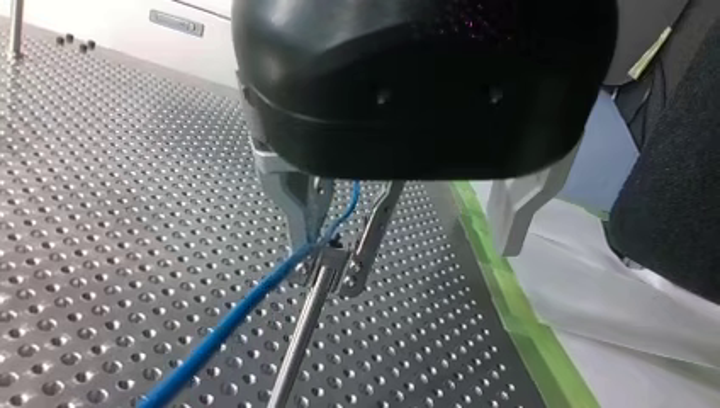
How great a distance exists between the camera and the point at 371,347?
351 mm

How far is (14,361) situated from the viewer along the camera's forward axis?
0.249 m

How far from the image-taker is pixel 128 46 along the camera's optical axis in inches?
44.62

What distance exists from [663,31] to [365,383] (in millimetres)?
1217

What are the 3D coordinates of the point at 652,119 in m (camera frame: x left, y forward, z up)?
(-0.641, 1.156, 0.223)

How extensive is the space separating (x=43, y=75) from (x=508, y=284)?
554 millimetres

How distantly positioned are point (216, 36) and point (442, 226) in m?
0.826

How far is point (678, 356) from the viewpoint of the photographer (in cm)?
50.8

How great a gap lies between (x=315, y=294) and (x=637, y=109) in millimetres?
1231

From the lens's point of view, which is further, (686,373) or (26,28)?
(26,28)

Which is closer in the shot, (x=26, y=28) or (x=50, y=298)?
(x=50, y=298)

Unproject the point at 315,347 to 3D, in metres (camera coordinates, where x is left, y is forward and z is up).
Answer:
(0.033, 0.332, -0.082)

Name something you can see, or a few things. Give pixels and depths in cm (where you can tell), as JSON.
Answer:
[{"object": "post", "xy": [298, 340], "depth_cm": 21.5}, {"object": "cable", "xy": [230, 325]}]

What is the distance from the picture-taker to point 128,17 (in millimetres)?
1117

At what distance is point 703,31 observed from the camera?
3.551 feet

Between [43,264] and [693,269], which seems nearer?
[43,264]

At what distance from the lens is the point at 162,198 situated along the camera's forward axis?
432 millimetres

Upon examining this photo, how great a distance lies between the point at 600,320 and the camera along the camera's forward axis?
523 mm
